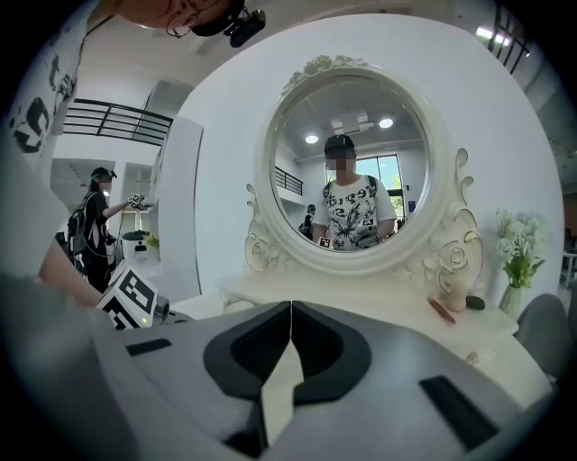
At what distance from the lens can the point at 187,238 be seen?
832 millimetres

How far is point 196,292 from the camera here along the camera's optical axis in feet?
2.849

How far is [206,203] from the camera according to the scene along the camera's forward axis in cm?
74.3

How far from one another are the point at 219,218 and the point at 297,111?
589 millimetres

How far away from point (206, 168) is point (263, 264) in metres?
0.757

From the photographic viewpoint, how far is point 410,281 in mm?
224

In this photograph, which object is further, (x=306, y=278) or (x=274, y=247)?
(x=274, y=247)

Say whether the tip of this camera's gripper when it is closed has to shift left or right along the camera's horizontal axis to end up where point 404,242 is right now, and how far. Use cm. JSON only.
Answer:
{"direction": "right", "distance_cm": 23.8}

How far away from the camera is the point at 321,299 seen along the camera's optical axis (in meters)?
0.311

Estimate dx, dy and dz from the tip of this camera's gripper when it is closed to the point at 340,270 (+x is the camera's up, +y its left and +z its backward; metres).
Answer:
(-0.036, -0.123, -0.192)

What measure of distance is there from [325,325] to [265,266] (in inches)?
15.07

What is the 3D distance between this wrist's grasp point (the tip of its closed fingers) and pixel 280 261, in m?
0.300

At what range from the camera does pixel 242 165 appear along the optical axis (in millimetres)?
516

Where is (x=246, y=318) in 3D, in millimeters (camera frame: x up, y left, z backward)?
(-53, 27, -74)

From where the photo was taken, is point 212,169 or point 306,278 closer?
point 306,278

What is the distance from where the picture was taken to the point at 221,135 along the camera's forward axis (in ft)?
2.138

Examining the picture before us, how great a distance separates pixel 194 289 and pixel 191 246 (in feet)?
1.082

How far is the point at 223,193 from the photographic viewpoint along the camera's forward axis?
617mm

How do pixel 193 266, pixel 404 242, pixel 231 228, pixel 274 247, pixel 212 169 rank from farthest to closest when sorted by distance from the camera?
pixel 193 266
pixel 212 169
pixel 231 228
pixel 274 247
pixel 404 242

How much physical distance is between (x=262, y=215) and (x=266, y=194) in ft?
0.218

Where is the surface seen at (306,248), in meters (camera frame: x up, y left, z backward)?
(-0.043, -0.040, -0.345)

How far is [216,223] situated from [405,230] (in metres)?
0.761

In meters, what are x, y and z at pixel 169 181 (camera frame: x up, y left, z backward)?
(0.343, 0.810, -0.712)

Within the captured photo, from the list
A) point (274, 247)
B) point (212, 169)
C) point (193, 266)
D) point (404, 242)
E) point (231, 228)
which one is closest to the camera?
point (404, 242)

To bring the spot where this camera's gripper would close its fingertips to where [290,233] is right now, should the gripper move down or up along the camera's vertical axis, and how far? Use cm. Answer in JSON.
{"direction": "up", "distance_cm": 4.9}

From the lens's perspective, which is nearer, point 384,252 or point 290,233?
point 384,252

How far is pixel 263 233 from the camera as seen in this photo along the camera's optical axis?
429 millimetres
